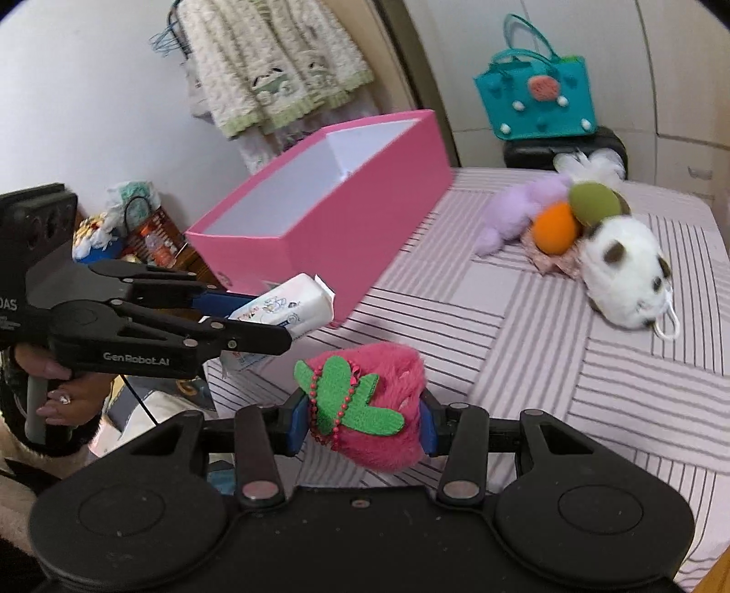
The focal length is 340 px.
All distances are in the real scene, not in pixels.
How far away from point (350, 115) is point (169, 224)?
804mm

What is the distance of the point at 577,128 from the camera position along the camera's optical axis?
645 millimetres

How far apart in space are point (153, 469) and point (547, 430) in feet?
0.315

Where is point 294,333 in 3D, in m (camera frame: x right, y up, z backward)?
(-0.041, -0.011, -0.215)

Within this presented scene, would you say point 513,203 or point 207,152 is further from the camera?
point 207,152

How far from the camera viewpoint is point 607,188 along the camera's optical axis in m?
0.207

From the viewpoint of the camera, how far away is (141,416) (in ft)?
2.293

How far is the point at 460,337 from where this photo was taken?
26.3 centimetres

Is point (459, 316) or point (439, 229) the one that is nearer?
point (459, 316)

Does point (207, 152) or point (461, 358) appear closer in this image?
point (461, 358)

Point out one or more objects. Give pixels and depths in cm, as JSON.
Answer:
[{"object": "pink plush strawberry", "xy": [379, 411], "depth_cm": 12.0}]

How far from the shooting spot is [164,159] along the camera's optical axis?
4.006ft

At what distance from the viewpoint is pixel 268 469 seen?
6.4cm

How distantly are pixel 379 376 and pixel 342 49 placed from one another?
1.206 m

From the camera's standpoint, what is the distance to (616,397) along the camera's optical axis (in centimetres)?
17.5

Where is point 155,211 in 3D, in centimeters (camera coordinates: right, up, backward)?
(-84.1, 43.1, -117.7)

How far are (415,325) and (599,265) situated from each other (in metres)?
0.160

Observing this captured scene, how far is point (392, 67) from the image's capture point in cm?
100.8
